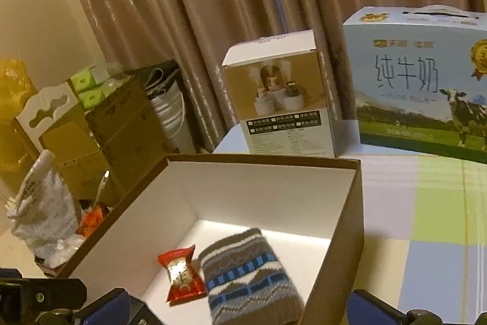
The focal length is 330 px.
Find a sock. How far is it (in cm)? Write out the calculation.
Position in the image: (253, 298)
Endpoints: (208, 300), (285, 271)
Span in pixels = √((285 − 208)² + (300 − 271)²) = 82 px
Physical span ≈ 8.5 cm
Depth = focal length × physical span / span in pixels = 330 × 8.5 / 82 = 34.2 cm
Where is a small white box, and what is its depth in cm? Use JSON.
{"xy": [273, 75], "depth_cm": 41.8}
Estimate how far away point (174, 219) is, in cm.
43.7
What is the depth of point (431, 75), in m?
0.359
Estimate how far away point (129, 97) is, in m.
1.150
